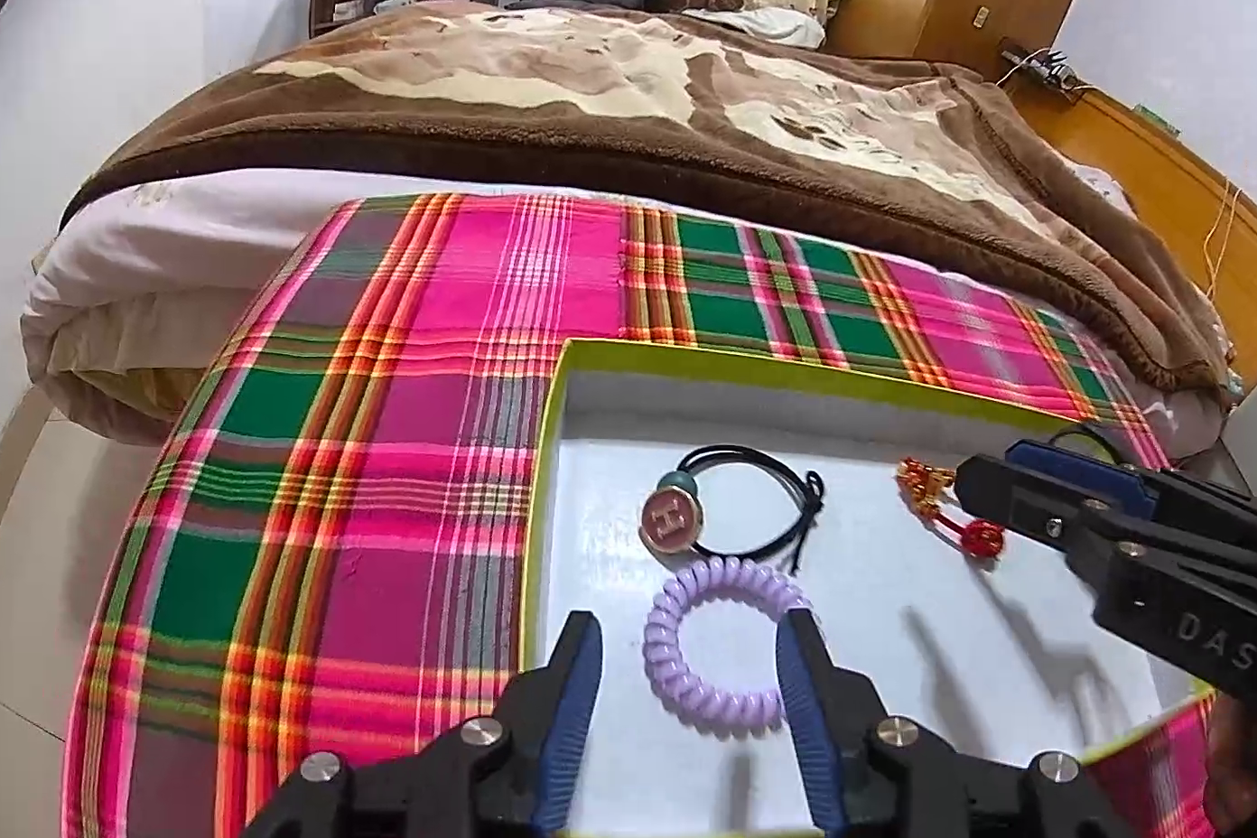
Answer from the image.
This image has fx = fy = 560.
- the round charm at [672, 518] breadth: 20 millimetres
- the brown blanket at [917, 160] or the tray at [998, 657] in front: The tray
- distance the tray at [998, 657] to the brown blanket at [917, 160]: 991 millimetres
